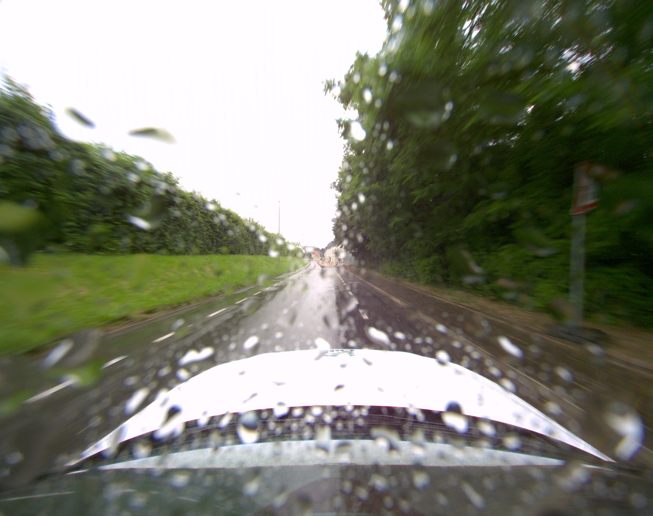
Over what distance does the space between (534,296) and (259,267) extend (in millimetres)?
18342

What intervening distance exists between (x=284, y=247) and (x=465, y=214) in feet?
147

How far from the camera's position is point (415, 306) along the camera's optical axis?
23.2 ft

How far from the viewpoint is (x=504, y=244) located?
20.2 feet

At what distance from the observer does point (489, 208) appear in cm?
515

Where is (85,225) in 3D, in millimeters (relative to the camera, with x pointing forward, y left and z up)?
(9513, 9561, 1176)

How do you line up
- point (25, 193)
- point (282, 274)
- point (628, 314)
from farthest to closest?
point (282, 274) > point (25, 193) > point (628, 314)

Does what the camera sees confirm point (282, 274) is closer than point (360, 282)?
No

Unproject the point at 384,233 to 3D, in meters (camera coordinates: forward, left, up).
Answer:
(14.47, -3.14, 1.37)

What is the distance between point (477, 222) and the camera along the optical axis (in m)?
6.15

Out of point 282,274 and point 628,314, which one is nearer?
point 628,314

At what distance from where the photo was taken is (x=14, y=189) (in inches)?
247

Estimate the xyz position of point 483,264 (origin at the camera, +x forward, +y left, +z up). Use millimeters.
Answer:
(7085, -4425, -238)

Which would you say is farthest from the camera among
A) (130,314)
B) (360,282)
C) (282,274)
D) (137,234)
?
(282,274)

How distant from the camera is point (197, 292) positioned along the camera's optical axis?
29.5 feet

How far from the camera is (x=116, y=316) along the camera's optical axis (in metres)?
5.58

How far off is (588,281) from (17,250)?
1418 centimetres

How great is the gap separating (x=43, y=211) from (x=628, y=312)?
1442cm

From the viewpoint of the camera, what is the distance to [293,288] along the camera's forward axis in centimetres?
1252

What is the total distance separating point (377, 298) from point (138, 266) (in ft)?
28.4

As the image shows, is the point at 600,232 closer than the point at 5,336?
No

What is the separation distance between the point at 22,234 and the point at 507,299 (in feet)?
44.4

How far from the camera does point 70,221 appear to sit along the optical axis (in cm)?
794
